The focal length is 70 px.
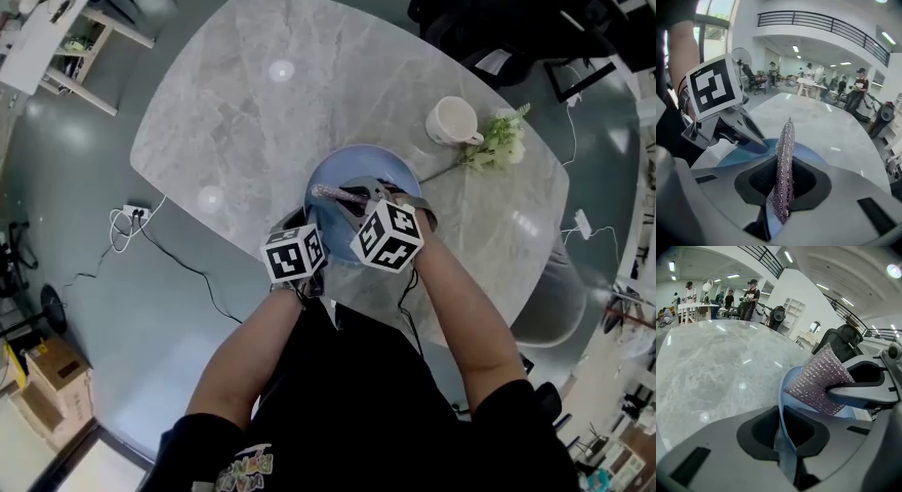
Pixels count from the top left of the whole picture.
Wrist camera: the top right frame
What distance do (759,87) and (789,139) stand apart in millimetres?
3383

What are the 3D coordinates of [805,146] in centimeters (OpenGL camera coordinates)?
(6.5, -5.9, -16.8)

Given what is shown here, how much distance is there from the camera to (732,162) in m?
0.135

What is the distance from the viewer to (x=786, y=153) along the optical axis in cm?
9.4

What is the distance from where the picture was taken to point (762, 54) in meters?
3.215

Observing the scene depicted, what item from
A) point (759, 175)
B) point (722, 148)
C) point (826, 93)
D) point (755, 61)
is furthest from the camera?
point (755, 61)

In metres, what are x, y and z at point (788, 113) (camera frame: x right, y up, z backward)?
(0.042, 0.047, -0.344)

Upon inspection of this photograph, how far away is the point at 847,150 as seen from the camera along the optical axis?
0.193m

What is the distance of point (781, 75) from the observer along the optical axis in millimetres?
4236

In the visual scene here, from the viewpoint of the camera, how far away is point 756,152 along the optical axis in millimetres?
154

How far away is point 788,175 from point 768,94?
324.7 centimetres

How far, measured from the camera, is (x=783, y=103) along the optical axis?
0.418 m

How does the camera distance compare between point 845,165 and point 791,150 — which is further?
point 845,165

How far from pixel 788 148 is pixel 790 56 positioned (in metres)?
5.232

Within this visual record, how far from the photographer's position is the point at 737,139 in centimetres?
11.9

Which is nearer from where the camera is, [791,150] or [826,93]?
[791,150]

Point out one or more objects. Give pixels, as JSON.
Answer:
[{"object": "purple mesh scrubber", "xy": [784, 158]}]

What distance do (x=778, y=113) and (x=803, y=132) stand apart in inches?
5.88
